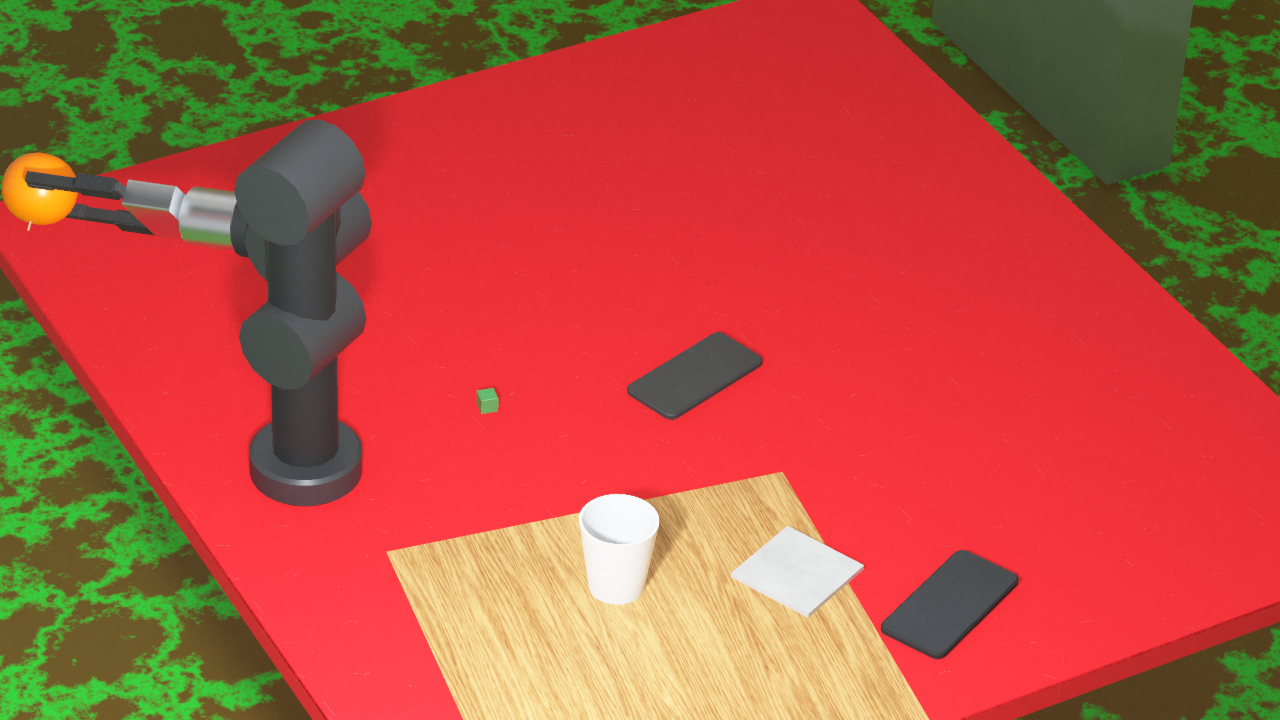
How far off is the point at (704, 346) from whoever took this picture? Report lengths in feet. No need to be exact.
14 feet
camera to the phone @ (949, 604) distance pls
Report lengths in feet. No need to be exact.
13 feet
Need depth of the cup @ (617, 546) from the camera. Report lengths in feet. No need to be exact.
13 feet
